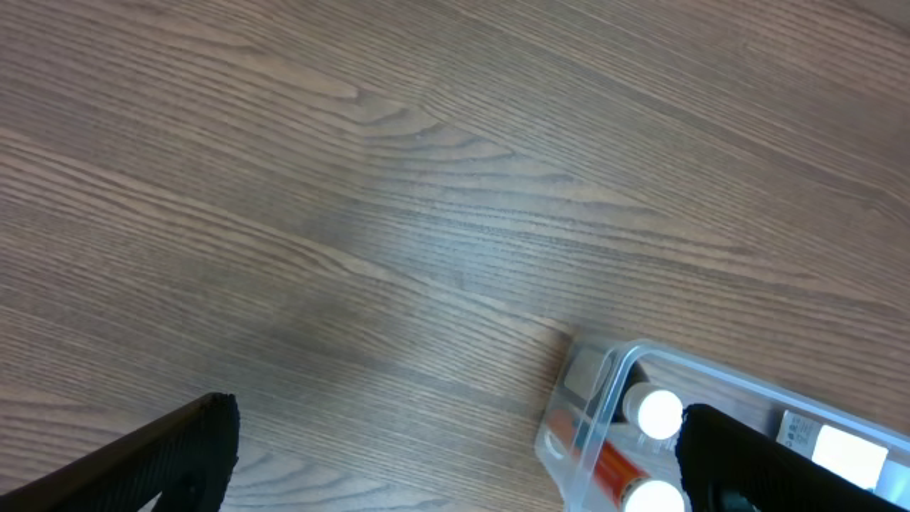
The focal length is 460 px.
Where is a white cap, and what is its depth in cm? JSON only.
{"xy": [651, 404], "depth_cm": 27.4}
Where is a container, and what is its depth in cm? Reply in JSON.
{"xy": [599, 357], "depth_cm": 36.3}
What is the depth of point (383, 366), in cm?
35.9
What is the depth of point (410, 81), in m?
0.361
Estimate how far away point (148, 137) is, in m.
0.328
